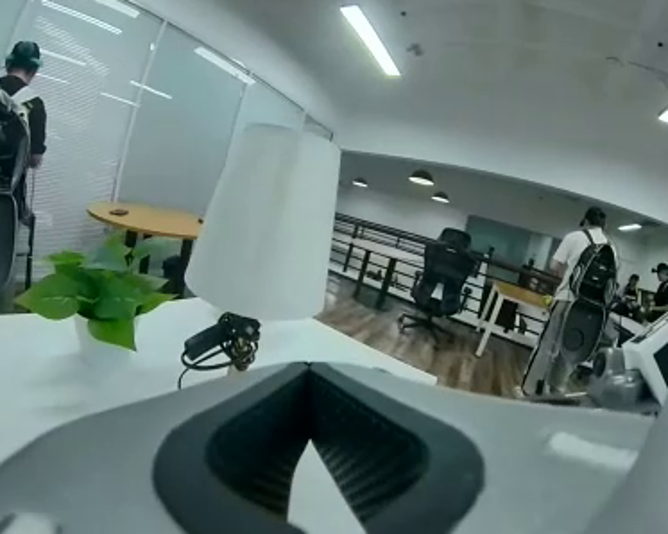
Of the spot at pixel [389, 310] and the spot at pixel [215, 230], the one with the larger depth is the spot at pixel [389, 310].
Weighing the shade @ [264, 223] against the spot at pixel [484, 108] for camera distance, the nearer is the shade @ [264, 223].
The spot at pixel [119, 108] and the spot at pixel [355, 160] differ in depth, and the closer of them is the spot at pixel [119, 108].
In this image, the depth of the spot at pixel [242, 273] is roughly 0.22 m.
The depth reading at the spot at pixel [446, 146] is 3.20 m.
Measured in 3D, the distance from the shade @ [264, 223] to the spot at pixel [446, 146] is 3.68 m.
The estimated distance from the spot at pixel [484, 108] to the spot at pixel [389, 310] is 2.85 m.
